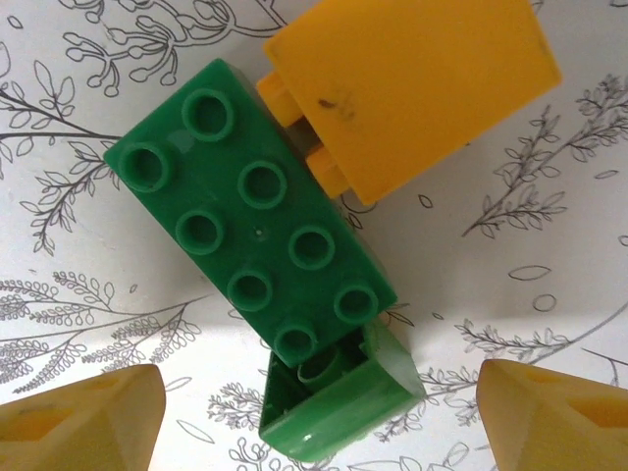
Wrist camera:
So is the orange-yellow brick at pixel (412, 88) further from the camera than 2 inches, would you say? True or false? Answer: True.
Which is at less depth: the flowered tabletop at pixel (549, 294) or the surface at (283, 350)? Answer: The surface at (283, 350) sits closer.
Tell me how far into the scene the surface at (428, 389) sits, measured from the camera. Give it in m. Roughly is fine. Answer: 0.12 meters from the camera.
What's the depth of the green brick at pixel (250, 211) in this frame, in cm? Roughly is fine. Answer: Approximately 8 centimeters.
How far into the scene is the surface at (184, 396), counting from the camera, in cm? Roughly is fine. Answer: 12 centimeters or so.
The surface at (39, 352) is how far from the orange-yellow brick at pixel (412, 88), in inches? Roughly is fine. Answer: Straight line: 5 inches.
